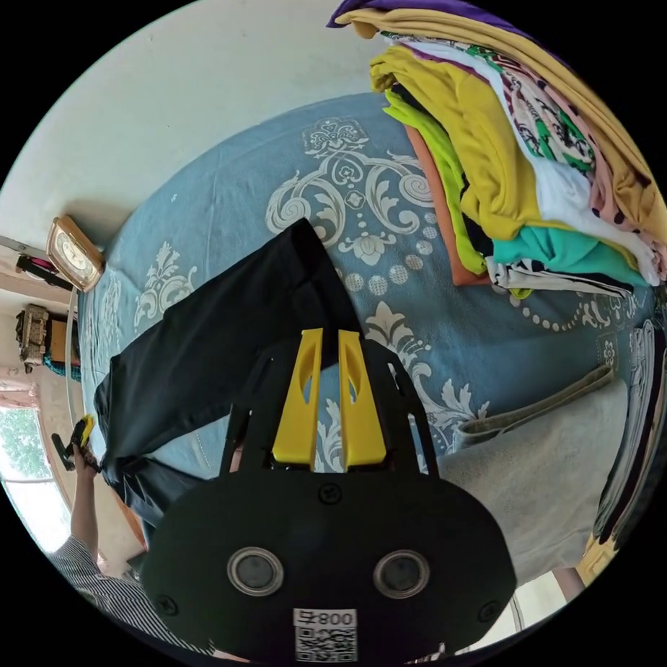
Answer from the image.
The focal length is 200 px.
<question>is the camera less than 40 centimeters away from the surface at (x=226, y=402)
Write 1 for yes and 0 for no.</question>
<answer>1</answer>
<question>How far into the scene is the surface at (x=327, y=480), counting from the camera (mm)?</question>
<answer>47 millimeters</answer>
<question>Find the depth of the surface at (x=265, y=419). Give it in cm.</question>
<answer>6.8 centimeters</answer>
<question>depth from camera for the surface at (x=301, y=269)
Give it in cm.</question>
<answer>17.4 centimeters</answer>
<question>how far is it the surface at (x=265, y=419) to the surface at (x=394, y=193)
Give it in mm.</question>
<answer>208 millimeters</answer>
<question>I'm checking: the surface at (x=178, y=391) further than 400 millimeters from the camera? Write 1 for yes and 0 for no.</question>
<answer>0</answer>
